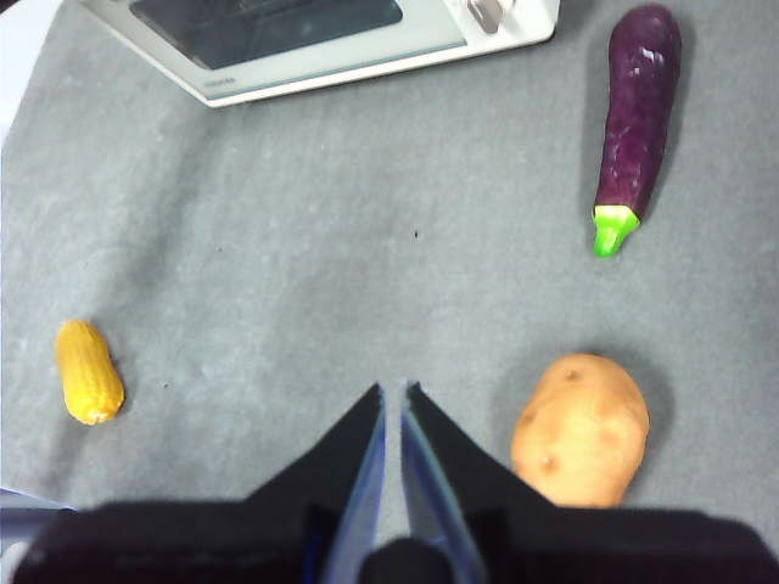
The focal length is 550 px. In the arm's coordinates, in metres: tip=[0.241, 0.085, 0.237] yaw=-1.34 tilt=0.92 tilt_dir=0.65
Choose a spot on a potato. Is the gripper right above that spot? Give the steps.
Potato: pixel (581, 428)
Going straight down, the gripper lands at: (559, 476)
Error right in the picture ≈ 0.014 m
Error up in the picture ≈ 0.021 m
Picture right, in the arm's axes = (cos(yaw), sin(yaw)) = (cos(-1.34), sin(-1.34)) = (0.229, -0.973)
Picture up, in the arm's axes = (-sin(yaw), cos(yaw)) = (0.973, 0.229)
Move = error right · picture right + error up · picture up = 0.014 · (0.229, -0.973) + 0.021 · (0.973, 0.229) = (0.024, -0.009) m
Target = tip + move = (0.241, 0.085) + (0.024, -0.009) = (0.265, 0.076) m
Length of the move = √(0.024² + (-0.009)²) = 0.026 m
Lined up (within 0.02 m)? 0.026 ≥ 0.02, so no
